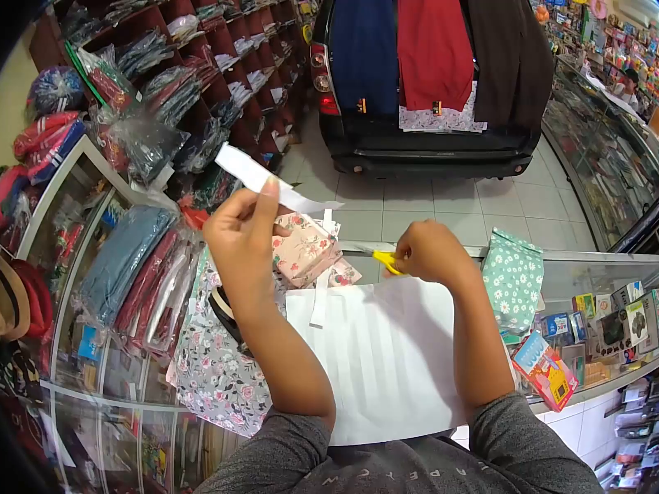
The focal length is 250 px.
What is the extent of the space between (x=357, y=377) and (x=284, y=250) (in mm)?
286

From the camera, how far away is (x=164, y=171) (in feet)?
2.859

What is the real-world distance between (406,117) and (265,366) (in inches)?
50.83

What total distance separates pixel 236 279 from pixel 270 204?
0.269 feet

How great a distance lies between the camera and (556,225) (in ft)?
4.887

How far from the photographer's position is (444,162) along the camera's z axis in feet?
4.436

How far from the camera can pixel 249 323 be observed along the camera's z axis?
0.846 ft

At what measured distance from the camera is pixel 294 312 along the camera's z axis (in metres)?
0.482

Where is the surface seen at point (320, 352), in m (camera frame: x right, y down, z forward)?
(-0.019, 0.202, 0.458)

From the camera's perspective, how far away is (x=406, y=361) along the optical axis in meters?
0.417

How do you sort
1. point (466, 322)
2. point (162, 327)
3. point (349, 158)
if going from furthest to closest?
point (349, 158) → point (162, 327) → point (466, 322)

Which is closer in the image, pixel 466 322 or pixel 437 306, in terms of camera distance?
pixel 466 322

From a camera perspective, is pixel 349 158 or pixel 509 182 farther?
pixel 509 182

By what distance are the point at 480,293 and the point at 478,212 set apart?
170.9 centimetres

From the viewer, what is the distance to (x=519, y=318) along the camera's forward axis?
1.111 ft

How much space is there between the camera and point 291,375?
11.67 inches

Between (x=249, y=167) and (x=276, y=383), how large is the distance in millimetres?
275

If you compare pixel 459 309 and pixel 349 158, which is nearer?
pixel 459 309

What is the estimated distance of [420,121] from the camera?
116.0cm

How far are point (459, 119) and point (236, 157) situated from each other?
1.298 meters

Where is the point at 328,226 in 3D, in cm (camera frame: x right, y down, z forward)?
(-0.2, -4.8, 59.8)

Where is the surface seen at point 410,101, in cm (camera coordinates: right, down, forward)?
(37.7, -70.1, 102.1)

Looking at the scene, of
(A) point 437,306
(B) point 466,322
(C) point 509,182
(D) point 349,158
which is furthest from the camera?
(C) point 509,182
